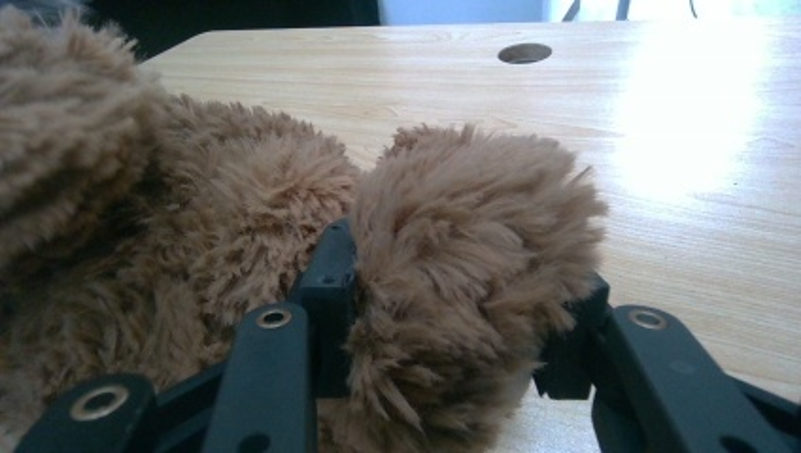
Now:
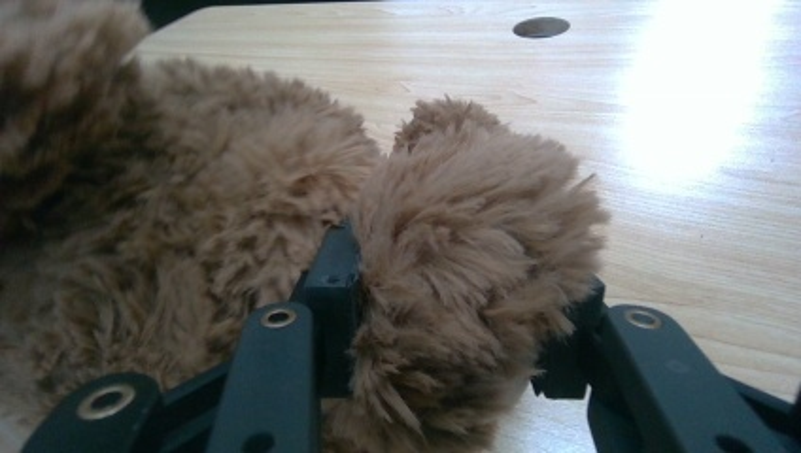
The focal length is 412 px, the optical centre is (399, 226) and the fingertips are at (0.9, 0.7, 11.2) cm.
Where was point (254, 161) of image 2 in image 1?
[240, 182]
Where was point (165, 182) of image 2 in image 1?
[163, 209]
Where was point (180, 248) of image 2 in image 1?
[175, 272]
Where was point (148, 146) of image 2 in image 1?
[148, 178]
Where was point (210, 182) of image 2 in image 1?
[203, 205]
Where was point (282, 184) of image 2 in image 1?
[264, 198]
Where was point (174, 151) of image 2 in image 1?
[171, 181]
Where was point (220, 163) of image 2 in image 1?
[210, 188]
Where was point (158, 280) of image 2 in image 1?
[156, 303]
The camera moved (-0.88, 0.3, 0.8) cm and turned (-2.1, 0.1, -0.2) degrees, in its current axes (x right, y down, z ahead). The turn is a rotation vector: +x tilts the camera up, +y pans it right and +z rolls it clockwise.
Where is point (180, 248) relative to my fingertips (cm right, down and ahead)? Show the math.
Match in image 1: (175, 272)
Lens distortion: small
With the camera's turn undone = (175, 272) rotated by (2.1, -0.1, 0.2) degrees = (175, 256)
Parallax in y = 256 - 248 = 8 px, too small to triangulate
Depth by eye: about 9.6 cm
Right of the camera = (x - centre x) * depth / focal length = (180 - 399) * 9.6 / 412 = -5.1 cm
Down from the camera = (y - centre y) * depth / focal length = (248 - 226) * 9.6 / 412 = 0.5 cm
From the fingertips = (right, down, depth) - fingertips = (-5.1, 0.5, 9.6) - (0.9, 0.7, 11.2) = (-6.0, -0.2, -1.6) cm
Between the fingers? no
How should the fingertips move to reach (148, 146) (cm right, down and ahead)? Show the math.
Match in image 1: (148, 178)
Lens distortion: small
With the camera's turn undone = (148, 178) rotated by (2.1, -0.1, 0.2) degrees = (146, 162)
Parallax in y = 162 - 146 = 16 px
Pixels from centre = 162 - 226 = -64 px
Depth = (focal length * move down - pixels from centre * move ahead) / parallax = (412 * 0.3 - (-64) * 0.8) / 16 = (123.6 - (-51.2)) / 16 = 174.8 / 16 = 10.9 cm
Right of the camera = (x - centre x) * depth / focal length = (148 - 399) * 10.9 / 412 = -6.6 cm
Down from the camera = (y - centre y) * depth / focal length = (146 - 226) * 10.9 / 412 = -2.1 cm
From the fingertips = (right, down, depth) - fingertips = (-6.6, -2.1, 10.9) - (0.9, 0.7, 11.2) = (-7.5, -2.8, -0.3) cm
Between the fingers? no
